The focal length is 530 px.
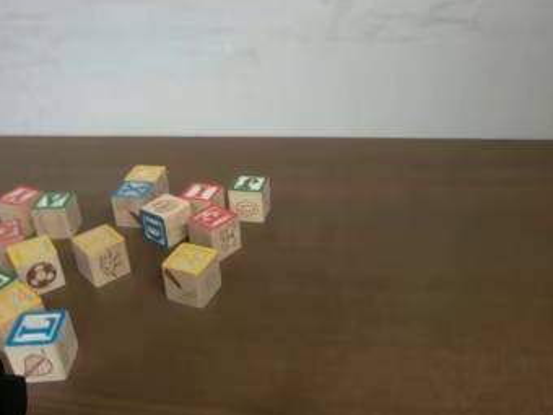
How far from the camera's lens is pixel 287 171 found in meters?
0.551

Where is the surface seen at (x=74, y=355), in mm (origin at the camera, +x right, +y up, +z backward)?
(-128, -93, -332)

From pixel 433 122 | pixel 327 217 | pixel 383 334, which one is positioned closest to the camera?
pixel 383 334

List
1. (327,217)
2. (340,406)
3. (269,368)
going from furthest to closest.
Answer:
1. (327,217)
2. (269,368)
3. (340,406)

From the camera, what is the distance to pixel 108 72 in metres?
0.610

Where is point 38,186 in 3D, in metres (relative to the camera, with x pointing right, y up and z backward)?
(-0.247, 0.022, -0.541)

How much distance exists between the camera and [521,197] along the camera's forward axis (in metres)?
0.494

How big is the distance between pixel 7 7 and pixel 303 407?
1.780 ft

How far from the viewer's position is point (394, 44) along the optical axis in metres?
0.566

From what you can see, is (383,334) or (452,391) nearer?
(452,391)

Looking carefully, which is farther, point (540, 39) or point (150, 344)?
point (540, 39)

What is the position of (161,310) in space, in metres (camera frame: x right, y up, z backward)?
(-0.081, -0.072, -0.371)

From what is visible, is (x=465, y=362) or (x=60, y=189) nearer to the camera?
(x=465, y=362)

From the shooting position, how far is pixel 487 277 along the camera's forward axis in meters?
0.392

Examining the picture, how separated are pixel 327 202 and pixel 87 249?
0.219 meters

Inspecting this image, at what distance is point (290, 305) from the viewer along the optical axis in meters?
0.372

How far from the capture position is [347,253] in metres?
0.423

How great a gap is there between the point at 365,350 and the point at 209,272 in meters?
0.117

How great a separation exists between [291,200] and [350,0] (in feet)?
0.735

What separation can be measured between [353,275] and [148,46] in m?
0.363

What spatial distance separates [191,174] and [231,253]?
6.10 inches

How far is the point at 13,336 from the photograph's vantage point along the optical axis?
0.309 m

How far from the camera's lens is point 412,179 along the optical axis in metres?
0.529
